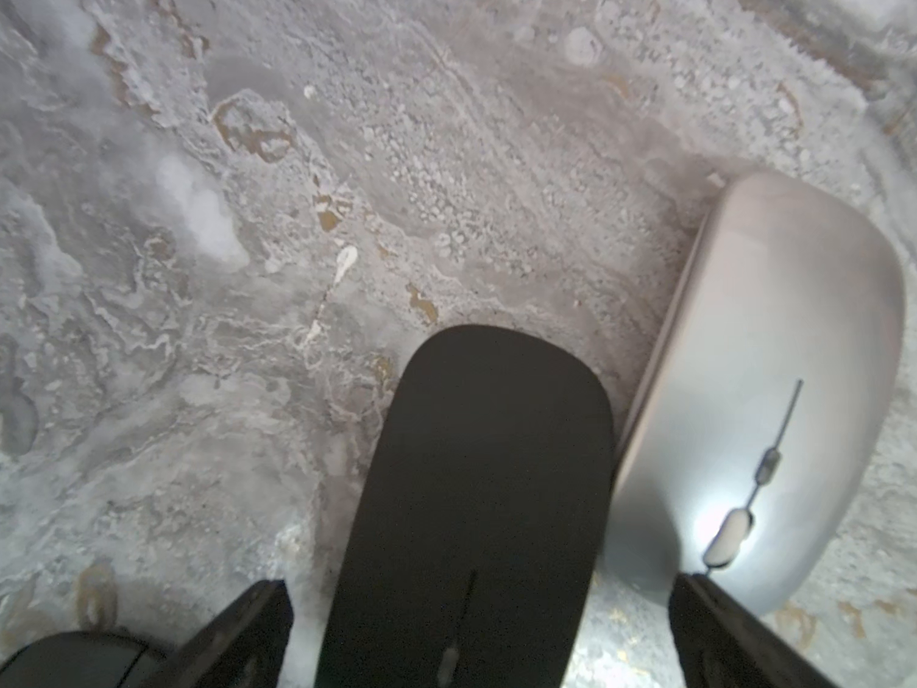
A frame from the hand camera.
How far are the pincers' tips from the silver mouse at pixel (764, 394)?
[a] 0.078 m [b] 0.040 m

[a]

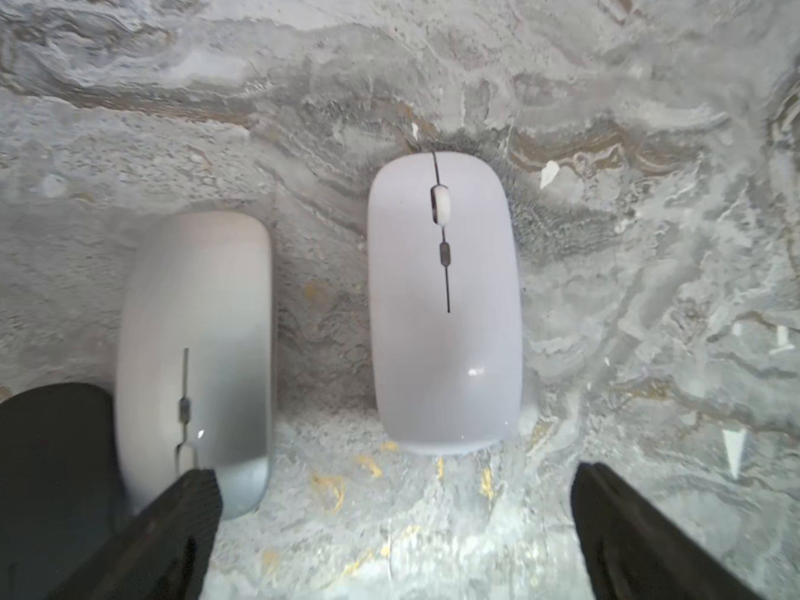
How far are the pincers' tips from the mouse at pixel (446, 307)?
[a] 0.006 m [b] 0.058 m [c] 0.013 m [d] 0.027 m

[b]

